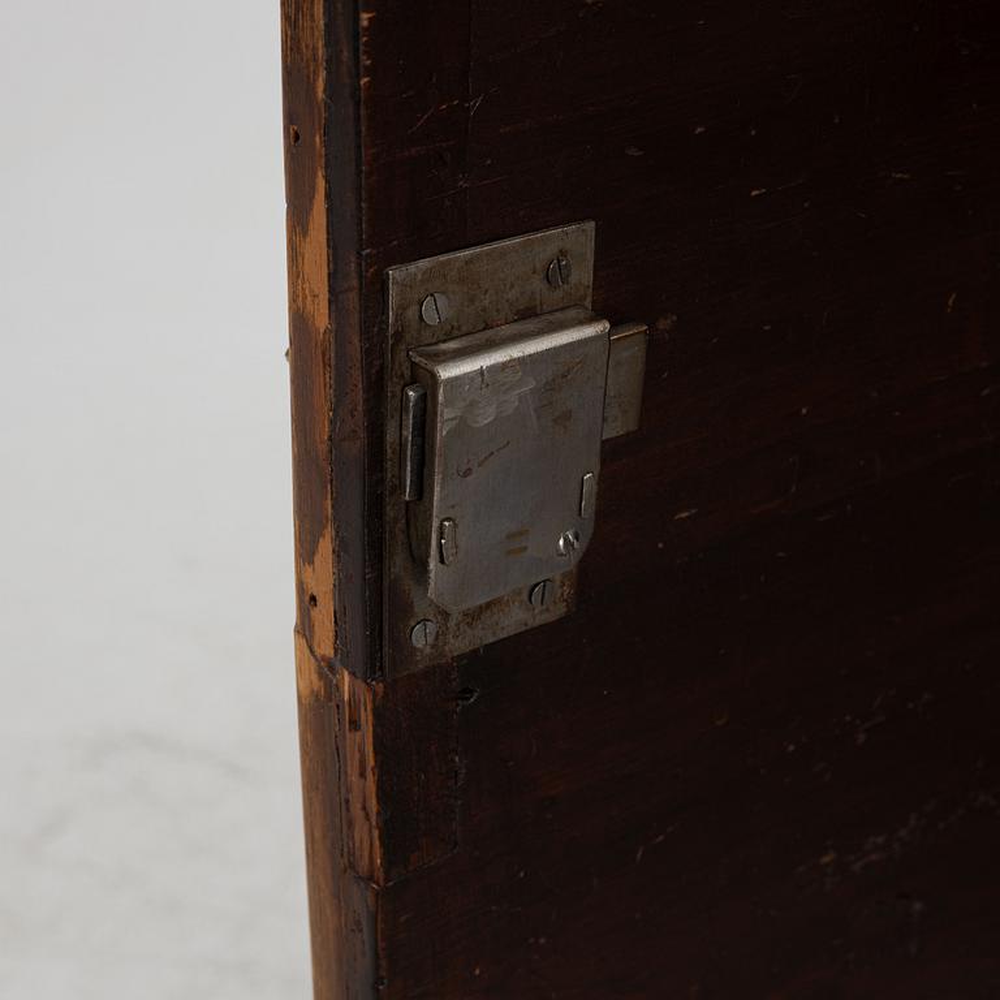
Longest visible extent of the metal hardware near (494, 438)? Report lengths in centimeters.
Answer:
about 7.2 centimeters
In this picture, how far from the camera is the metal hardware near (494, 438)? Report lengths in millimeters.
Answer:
about 514 millimeters
